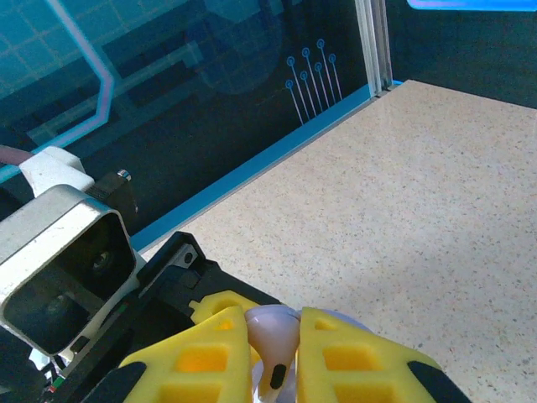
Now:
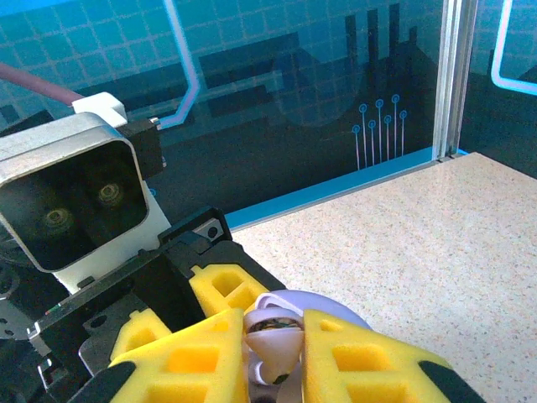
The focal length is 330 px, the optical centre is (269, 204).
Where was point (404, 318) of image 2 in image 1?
[374, 259]
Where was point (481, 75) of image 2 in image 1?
[397, 0]
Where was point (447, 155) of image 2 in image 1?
[384, 89]
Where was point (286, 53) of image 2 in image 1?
[195, 20]
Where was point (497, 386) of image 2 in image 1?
[465, 297]
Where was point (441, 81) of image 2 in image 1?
[361, 15]
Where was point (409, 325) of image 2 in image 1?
[379, 264]
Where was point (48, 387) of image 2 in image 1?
out of view
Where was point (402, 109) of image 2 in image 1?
[330, 53]
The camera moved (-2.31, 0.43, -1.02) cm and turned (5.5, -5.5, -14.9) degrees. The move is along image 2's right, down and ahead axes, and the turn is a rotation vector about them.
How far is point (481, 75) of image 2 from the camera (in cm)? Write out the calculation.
Same point in image 1: (397, 0)
Lens distortion: small
With the camera's turn undone = (397, 0) rotated by (-5.5, 5.5, 14.9) degrees = (472, 75)
Disparity in x = 472 - 481 = -9 px, too small to triangulate
Estimated depth ≈ 62.2 cm
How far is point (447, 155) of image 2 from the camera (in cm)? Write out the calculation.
Same point in image 1: (384, 89)
Lens distortion: small
With the camera's turn undone = (384, 89) rotated by (-5.5, 5.5, 14.9) degrees = (440, 157)
Disparity in x = 440 - 447 = -7 px, too small to triangulate
Estimated depth ≈ 74.4 cm
